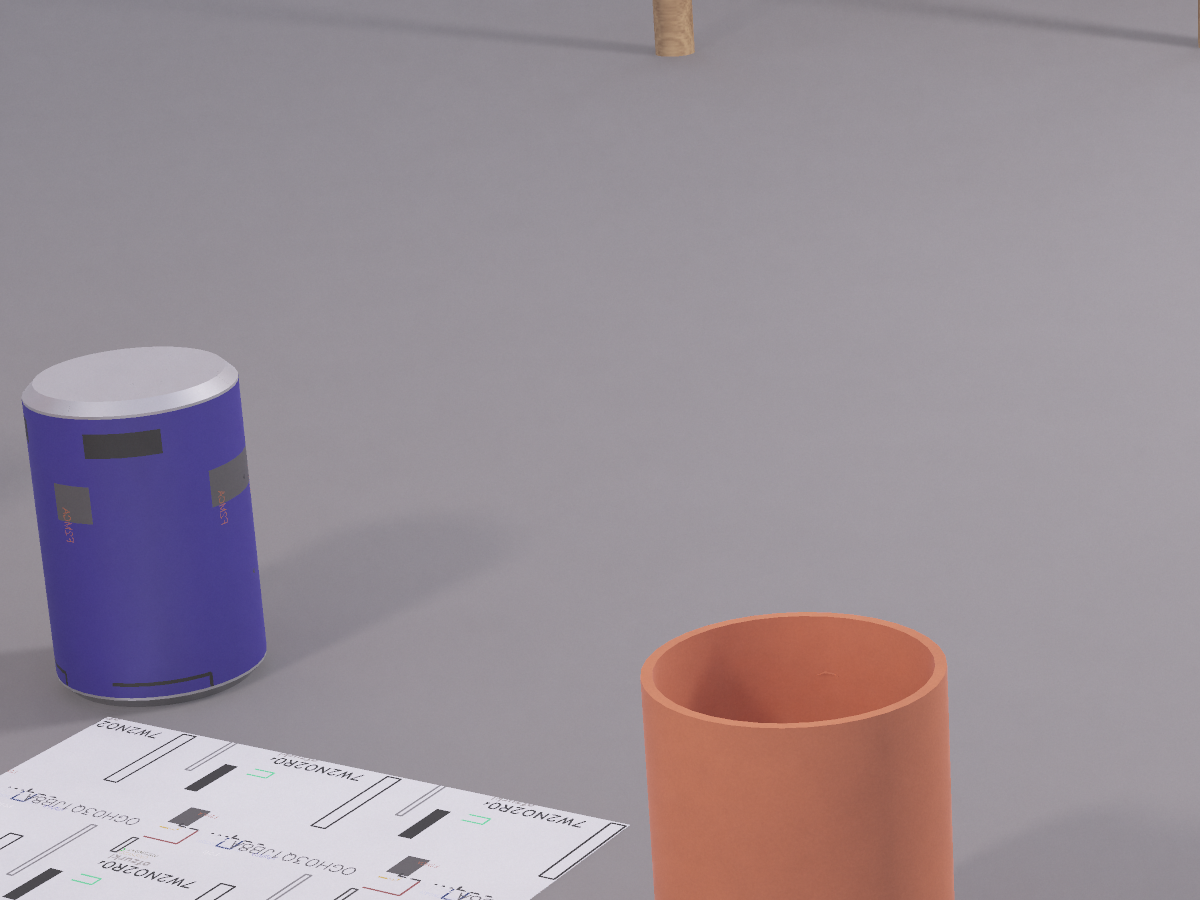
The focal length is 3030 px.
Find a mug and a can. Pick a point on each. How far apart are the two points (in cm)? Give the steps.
Mug: pixel (799, 779), depth ≈ 73.4 cm
Can: pixel (145, 525), depth ≈ 101.8 cm
Gap across the image ≈ 20.8 cm
Depth gap = 101.8 - 73.4 = 28.4 cm
Total distance = √(gap across the image² + depth gap²) = √(20.8² + 28.4²) = 35.2 cm
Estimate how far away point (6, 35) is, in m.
2.410
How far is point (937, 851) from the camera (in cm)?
76.0
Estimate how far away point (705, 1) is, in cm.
235.2
